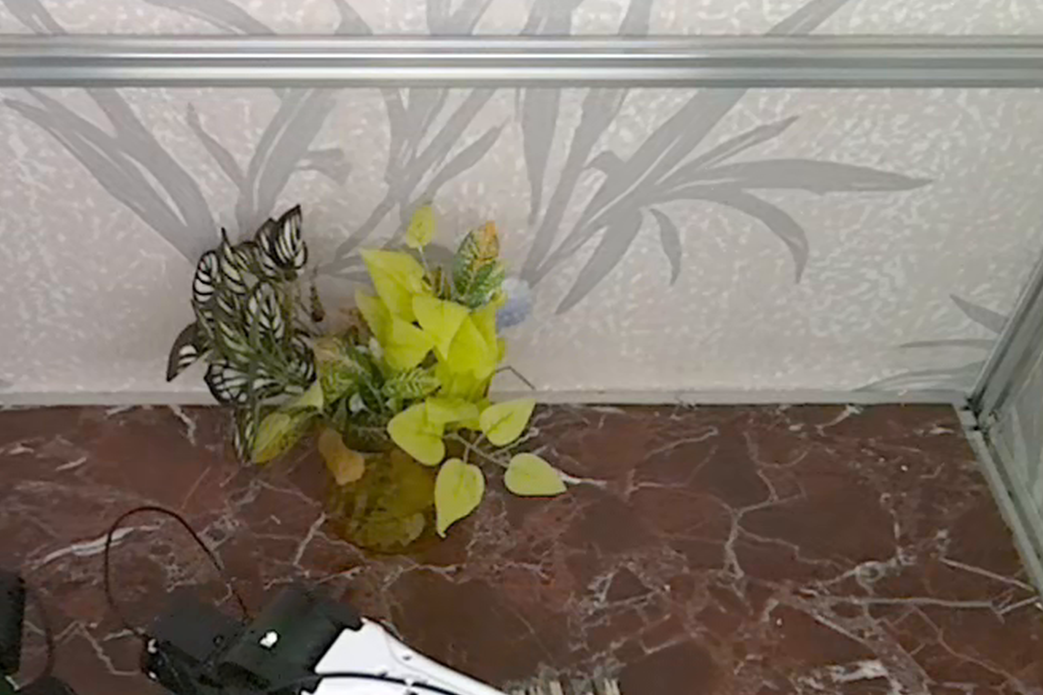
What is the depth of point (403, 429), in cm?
89.8
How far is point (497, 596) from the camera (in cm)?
108.1
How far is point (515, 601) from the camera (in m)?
1.078
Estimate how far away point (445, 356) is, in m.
0.916
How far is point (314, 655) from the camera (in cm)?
67.8
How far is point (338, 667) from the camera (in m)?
0.669
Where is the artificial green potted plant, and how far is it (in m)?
(395, 396), 0.929 m
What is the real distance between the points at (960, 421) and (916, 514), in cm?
15.7
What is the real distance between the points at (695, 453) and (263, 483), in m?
0.439
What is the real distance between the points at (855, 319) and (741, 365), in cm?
12.1
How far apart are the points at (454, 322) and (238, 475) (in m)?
0.347
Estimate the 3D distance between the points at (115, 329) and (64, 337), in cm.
5.3
